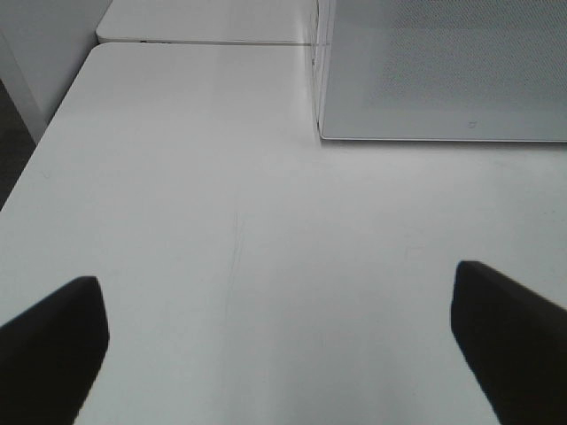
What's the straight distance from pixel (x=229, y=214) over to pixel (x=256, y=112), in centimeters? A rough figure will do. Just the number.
18
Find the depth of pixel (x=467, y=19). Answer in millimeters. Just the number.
428
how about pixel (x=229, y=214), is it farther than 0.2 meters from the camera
yep
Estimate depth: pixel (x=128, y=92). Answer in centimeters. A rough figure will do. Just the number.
63
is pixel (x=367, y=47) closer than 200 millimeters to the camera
nope
